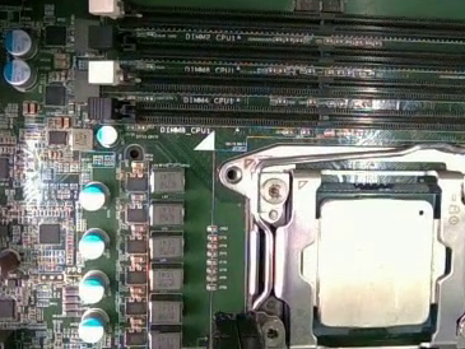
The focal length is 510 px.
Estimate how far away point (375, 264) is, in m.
0.166
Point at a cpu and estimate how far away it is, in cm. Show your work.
Position in the image: (377, 264)
Edge pixels: (376, 198), (376, 327)
Apparent size = 327 - 198 = 129 px
Real size ≈ 4.3 cm
Distance from the camera = focal length · real size / apparent size = 510 · 4.3 / 129 = 17.0 cm
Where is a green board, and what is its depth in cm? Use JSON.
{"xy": [35, 185], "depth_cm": 16.3}
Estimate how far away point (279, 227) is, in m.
0.165
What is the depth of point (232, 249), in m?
0.169
